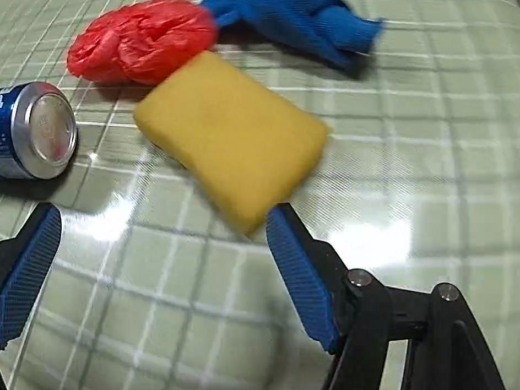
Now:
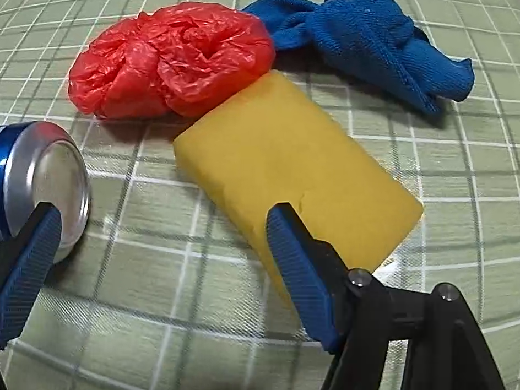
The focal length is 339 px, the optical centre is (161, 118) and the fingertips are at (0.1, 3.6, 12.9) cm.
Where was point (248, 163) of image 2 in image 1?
[185, 115]
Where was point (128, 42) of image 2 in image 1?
[106, 28]
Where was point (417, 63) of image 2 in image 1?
[328, 25]
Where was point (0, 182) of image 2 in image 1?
[9, 118]
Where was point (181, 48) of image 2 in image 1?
[135, 33]
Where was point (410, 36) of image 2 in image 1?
[325, 4]
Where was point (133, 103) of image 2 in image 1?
[104, 71]
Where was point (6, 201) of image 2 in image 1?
[12, 131]
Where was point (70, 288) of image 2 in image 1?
[59, 200]
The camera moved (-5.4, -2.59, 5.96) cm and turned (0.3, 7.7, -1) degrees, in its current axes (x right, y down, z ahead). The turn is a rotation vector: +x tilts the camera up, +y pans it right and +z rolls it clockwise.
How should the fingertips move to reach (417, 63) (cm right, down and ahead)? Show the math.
Same point in image 1: (328, 25)
Lens distortion: too large to triangulate
Depth by eye ≈ 13.4 cm
Right of the camera ≈ 13.0 cm
Down from the camera ≈ -2.8 cm
Offset = (right, down, depth) − fingertips = (13.0, -2.8, 13.4) − (0.1, 3.6, 12.9) = (12.9, -6.4, 0.5) cm
Between the fingers? no
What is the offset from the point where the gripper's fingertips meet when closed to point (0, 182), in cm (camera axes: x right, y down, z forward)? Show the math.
Same point in image 1: (9, 118)
Lens distortion: too large to triangulate
Depth by eye ≈ 11.2 cm
Right of the camera ≈ -5.9 cm
Down from the camera ≈ 2.3 cm
Offset = (right, down, depth) − fingertips = (-5.9, 2.3, 11.2) − (0.1, 3.6, 12.9) = (-6.0, -1.3, -1.7) cm
Between the fingers? no
